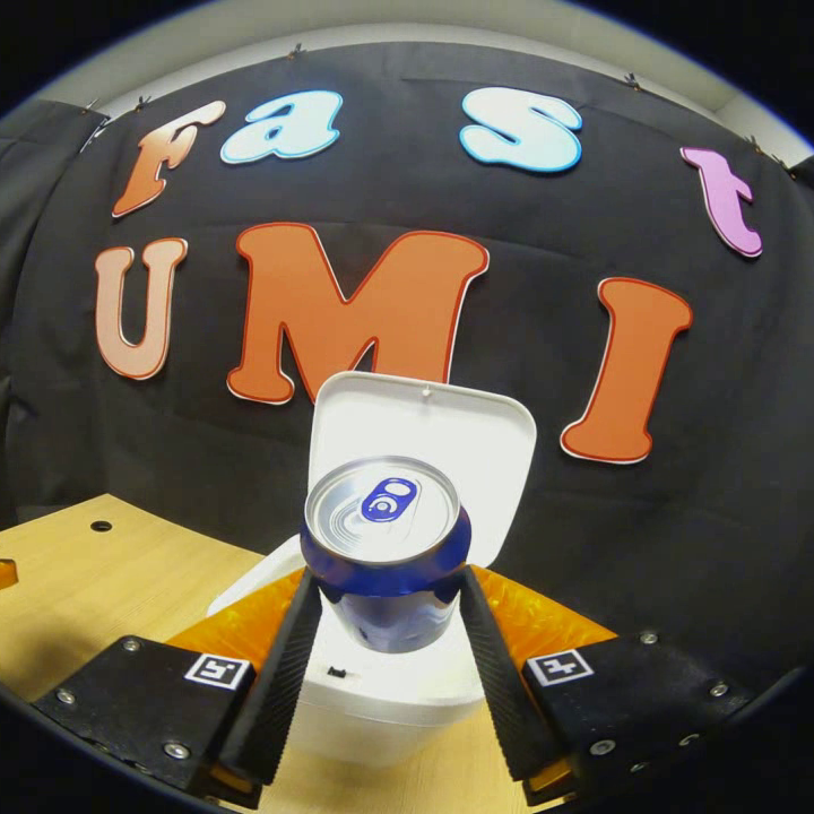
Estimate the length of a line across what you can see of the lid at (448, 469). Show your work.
Physical size ≈ 17.3 cm
Endpoints: (311, 435), (523, 488)
Size in the image = sqrt((523 - 311)^2 + (488 - 435)^2) = 219 px
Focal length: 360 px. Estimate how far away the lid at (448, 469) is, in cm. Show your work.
Distance = focal length * physical size / size in the image = 360 * 17.3 / 219 = 28.4 cm
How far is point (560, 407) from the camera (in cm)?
41.2
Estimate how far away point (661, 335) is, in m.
0.350
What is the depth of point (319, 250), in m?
0.399
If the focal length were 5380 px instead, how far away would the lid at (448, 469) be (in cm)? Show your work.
Distance = focal length * physical size / size in the image = 5380 * 17.3 / 219 = 425.0 cm
